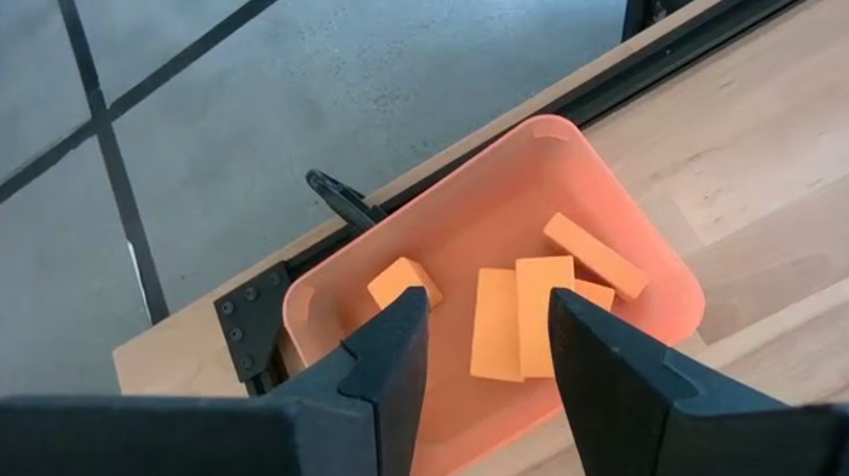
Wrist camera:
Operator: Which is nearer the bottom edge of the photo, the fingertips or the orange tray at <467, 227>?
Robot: the fingertips
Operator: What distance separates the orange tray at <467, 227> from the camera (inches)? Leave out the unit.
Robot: 11.4
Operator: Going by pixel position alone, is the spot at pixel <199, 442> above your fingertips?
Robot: no
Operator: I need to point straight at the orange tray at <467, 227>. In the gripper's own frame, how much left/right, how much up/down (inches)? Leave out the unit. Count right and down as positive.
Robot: [0.1, 1.5]
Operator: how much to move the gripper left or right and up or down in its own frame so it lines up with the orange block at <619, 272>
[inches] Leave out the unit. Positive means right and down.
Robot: [3.2, 1.8]
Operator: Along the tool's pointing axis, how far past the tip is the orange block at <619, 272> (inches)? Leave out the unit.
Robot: 4.8
